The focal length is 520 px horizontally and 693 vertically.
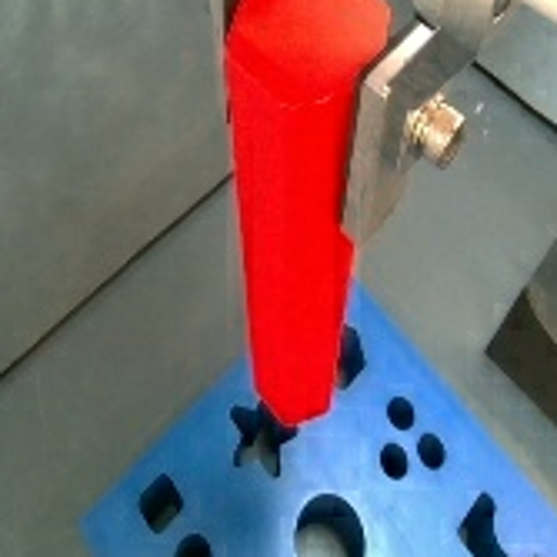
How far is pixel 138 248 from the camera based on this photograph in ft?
1.49

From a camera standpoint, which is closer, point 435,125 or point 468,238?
point 435,125

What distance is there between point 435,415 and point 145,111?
0.949 ft

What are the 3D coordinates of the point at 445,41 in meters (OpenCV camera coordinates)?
(0.036, -0.039, 0.112)

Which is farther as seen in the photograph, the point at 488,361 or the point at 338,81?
the point at 488,361

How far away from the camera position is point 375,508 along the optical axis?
33.1 cm

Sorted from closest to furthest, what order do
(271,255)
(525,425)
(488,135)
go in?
1. (271,255)
2. (525,425)
3. (488,135)

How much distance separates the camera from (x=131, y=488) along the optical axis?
0.33 m

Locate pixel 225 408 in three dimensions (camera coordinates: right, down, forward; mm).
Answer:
(-36, 65, 353)

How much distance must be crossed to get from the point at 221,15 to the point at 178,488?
24.8cm

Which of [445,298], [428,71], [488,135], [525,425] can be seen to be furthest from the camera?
[488,135]

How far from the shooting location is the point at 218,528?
319 millimetres

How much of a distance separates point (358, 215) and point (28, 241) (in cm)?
33.0

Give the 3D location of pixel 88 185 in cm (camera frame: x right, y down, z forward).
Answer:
(-15.2, -5.6, 41.2)

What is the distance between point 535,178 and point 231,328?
336 millimetres

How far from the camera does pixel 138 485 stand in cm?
32.6

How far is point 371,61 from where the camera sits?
0.392ft

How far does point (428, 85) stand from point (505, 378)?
36.5 cm

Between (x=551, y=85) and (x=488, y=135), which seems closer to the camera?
(x=488, y=135)

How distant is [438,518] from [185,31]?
0.35 metres

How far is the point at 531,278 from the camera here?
0.47 metres

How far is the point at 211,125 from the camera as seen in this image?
477 mm

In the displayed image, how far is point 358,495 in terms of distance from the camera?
0.33m
